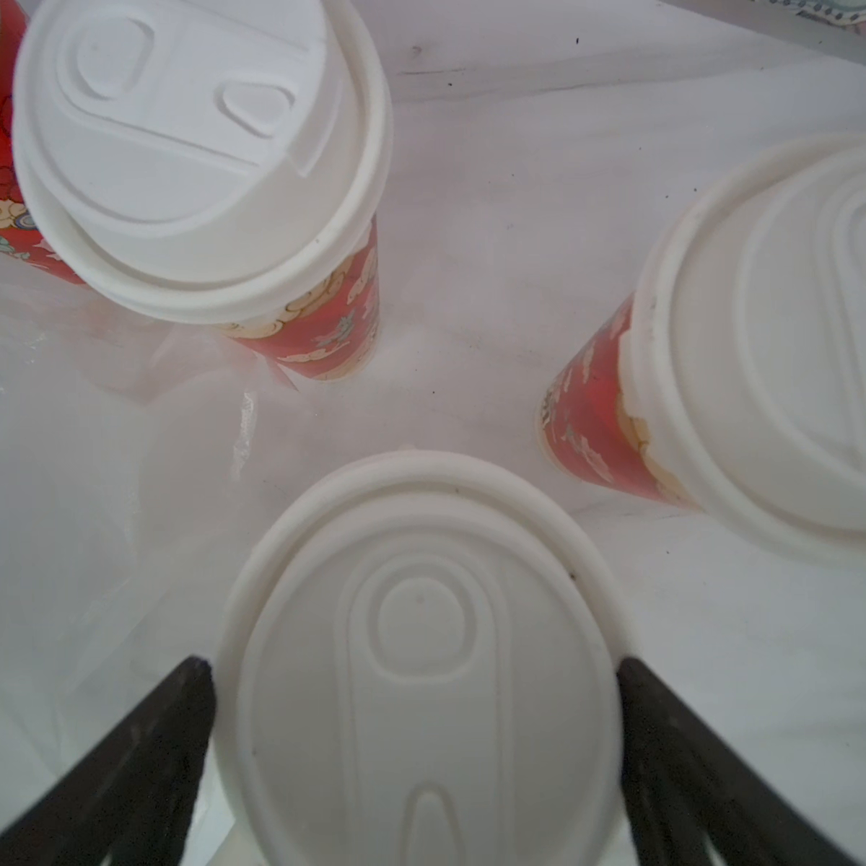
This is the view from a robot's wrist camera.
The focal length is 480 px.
**Question:** How far across, left or right, is the white-lidded red cup at (840, 380) from the jaws?
(A) left: 8.1 centimetres
(B) right: 8.1 centimetres
**Answer:** (B)

**Question:** If I want the jaws centered on the white-lidded red cup at (840, 380) vertically in the wrist view, how far up or down do I go?
(A) down: 5.2 centimetres
(B) up: 5.2 centimetres
**Answer:** (B)

**Question:** Ignoring left-right and up-down, how far ahead of the fingers along the approach axis is the white-lidded red cup at (840, 380)?
(A) 2.3 centimetres
(B) 4.5 centimetres
**Answer:** (A)

